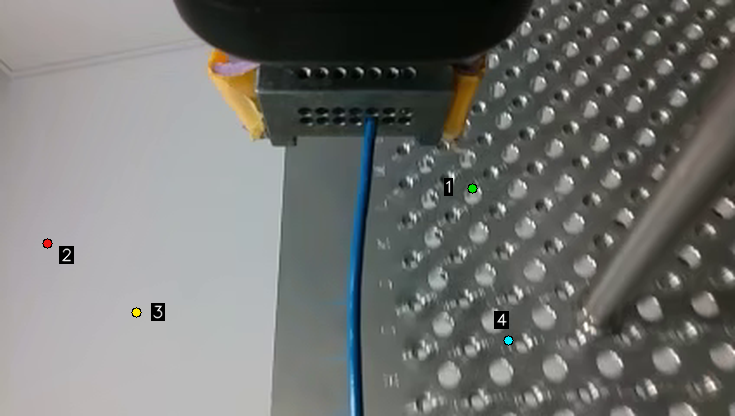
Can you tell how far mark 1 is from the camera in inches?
9.6
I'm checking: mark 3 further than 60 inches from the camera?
no
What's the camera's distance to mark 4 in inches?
8.2
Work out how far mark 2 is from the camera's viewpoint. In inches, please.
43.7
